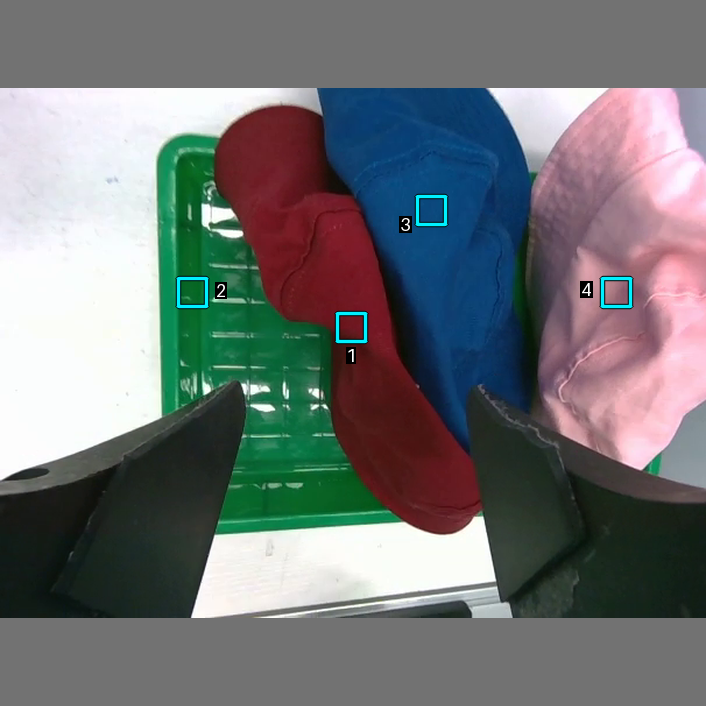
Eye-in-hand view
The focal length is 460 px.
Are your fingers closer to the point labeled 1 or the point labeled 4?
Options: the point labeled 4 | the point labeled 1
the point labeled 1
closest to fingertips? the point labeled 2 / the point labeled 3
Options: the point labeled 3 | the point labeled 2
the point labeled 3
